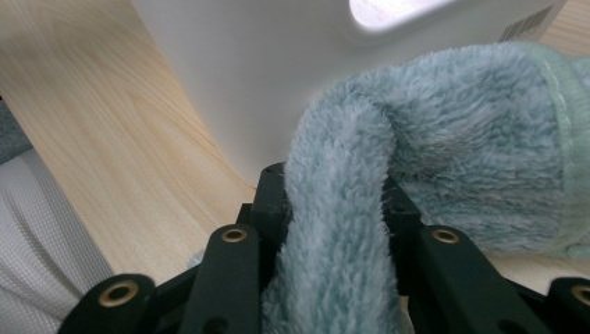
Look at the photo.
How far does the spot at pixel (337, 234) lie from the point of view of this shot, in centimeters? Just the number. 6.8
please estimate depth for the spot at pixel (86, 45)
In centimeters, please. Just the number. 25.5
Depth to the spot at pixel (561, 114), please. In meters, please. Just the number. 0.079
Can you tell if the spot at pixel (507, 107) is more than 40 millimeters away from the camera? Yes.
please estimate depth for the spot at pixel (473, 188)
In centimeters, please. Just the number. 9.0
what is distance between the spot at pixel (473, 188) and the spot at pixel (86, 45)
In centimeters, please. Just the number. 30.4
